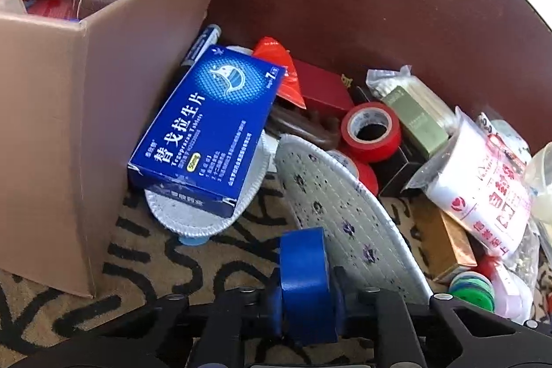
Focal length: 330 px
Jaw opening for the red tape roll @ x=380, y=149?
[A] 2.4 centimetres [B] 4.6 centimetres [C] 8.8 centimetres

B

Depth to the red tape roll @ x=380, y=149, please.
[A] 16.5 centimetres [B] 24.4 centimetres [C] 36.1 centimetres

B

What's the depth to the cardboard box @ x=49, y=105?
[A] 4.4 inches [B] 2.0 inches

B

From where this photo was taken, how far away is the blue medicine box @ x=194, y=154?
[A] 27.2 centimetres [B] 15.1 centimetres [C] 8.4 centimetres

B

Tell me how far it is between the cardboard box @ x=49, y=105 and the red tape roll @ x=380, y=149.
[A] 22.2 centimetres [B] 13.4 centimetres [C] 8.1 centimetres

A

